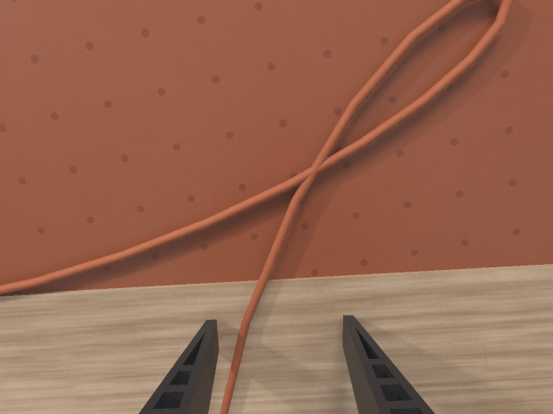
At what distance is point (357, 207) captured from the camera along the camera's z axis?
137mm

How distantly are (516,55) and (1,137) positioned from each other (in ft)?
0.525

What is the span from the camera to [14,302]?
144 millimetres

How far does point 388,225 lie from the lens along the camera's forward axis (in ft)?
0.454

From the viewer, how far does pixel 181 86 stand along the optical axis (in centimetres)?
12.7

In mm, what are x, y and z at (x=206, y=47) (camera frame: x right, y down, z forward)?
(-21, -47, 124)

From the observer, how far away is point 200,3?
121 mm

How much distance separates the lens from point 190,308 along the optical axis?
14.4 centimetres

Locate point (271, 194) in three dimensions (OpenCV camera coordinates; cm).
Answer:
(-0.2, -0.4, 13.1)

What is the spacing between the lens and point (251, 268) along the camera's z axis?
0.142m

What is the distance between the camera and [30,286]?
139 mm

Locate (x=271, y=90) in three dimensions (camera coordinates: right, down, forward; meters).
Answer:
(-0.001, -0.036, 0.127)

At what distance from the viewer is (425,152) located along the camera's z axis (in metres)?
0.132
